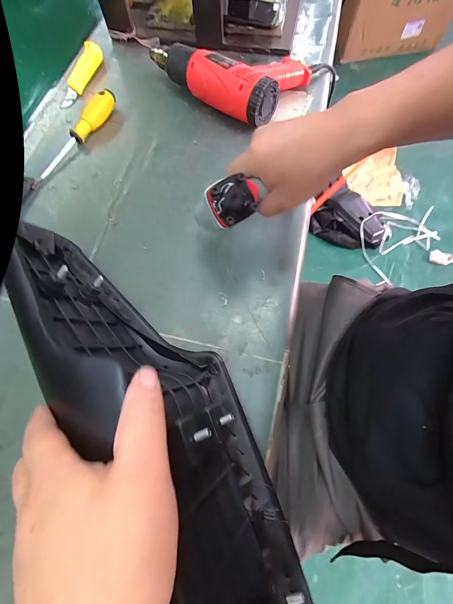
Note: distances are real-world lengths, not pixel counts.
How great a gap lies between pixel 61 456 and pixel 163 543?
74mm

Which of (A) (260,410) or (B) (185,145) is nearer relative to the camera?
(A) (260,410)

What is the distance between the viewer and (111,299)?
1.185 ft

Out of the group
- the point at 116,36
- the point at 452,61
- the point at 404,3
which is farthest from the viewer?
the point at 404,3

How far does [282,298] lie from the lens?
14.74 inches

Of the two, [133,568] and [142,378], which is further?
[142,378]

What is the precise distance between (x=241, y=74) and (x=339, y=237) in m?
0.97

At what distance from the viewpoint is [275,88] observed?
44.8 cm

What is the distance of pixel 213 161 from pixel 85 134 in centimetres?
23.6

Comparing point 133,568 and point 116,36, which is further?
point 116,36

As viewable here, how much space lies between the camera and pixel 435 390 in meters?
0.27

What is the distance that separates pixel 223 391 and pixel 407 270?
1.23m

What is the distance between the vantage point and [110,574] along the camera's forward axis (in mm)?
110

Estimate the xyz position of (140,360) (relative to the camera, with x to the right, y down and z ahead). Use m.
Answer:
(-0.100, 0.068, 0.316)

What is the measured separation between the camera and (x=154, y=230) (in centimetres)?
42.3

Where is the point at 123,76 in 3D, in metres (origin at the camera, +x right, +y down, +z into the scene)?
(-0.213, -0.468, 0.569)

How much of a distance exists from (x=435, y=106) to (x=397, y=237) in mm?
1207

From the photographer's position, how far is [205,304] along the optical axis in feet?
1.23

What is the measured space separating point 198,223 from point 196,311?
0.14 m

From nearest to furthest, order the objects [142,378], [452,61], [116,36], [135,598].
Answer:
[135,598] → [142,378] → [452,61] → [116,36]

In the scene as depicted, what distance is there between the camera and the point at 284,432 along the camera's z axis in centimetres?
45.1

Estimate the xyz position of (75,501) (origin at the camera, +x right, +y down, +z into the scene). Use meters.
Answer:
(-0.070, 0.093, 0.127)

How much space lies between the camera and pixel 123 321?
35.0 cm
